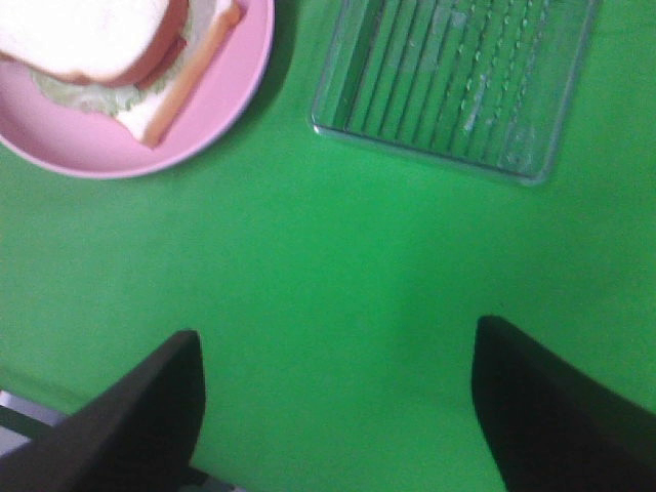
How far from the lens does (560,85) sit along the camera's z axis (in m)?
0.318

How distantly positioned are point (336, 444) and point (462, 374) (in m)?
0.088

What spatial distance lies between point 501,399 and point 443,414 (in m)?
0.224

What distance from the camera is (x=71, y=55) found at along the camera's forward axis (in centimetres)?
29.6

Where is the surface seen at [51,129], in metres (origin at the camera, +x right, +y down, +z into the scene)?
(-0.179, -0.064, 0.336)

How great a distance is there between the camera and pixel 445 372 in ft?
1.021

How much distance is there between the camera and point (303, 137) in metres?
0.332

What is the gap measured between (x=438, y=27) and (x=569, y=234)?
0.501ft

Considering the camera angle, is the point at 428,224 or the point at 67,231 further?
the point at 67,231

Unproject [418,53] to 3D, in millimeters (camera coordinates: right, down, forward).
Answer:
(58, -111, 328)

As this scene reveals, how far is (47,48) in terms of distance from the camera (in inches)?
11.75

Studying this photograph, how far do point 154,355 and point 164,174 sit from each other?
0.256 m

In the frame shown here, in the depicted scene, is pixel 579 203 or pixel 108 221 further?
pixel 108 221

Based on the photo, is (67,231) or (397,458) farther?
(67,231)

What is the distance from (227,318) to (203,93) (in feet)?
0.482

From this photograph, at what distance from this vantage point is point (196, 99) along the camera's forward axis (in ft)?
1.108

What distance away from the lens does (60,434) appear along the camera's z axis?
0.251ft

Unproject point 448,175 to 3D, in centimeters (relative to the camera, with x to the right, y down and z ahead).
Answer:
(7.5, -3.3, 32.1)

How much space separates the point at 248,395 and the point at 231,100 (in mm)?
183

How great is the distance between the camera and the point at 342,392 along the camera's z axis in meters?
0.316

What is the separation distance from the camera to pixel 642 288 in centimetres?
30.4
